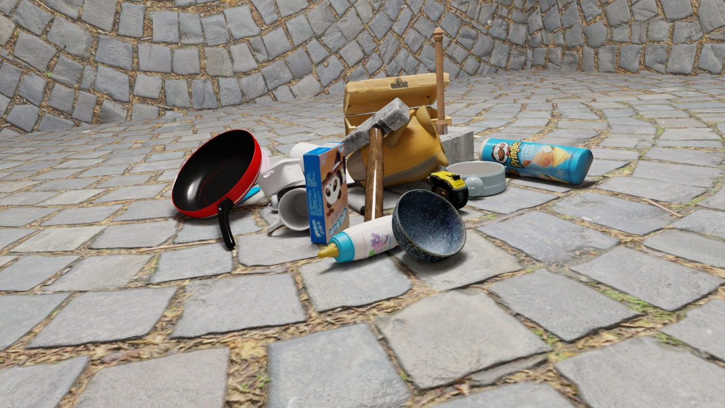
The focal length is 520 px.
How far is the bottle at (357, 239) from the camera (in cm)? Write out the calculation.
Edge pixels: (318, 256), (392, 230)
Actual size parallel to the image plane ≈ 11.8 cm
Size in the image = √((392 − 318)² + (256 − 230)²) = 78 px
Distance from the camera = focal length × actual size / size in the image = 520 × 11.8 / 78 = 78.7 cm
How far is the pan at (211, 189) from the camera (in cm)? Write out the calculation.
Edge pixels: (258, 142), (224, 241)
Actual size parallel to the image plane ≈ 20.2 cm
Size in the image = √((258 − 224)² + (241 − 142)²) = 105 px
Distance from the camera = focal length × actual size / size in the image = 520 × 20.2 / 105 = 100.0 cm
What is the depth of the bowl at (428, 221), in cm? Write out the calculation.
Edge pixels: (391, 226), (465, 226)
Actual size parallel to the image plane ≈ 10.7 cm
Size in the image = 465 − 391 = 74 px
Distance from the camera = focal length × actual size / size in the image = 520 × 10.7 / 74 = 75.2 cm
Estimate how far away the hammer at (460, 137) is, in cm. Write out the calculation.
Edge pixels: (434, 30), (473, 159)
Actual size parallel to the image plane ≈ 31.1 cm
Size in the image = √((473 − 434)² + (159 − 30)²) = 135 px
Distance from the camera = focal length × actual size / size in the image = 520 × 31.1 / 135 = 119.8 cm
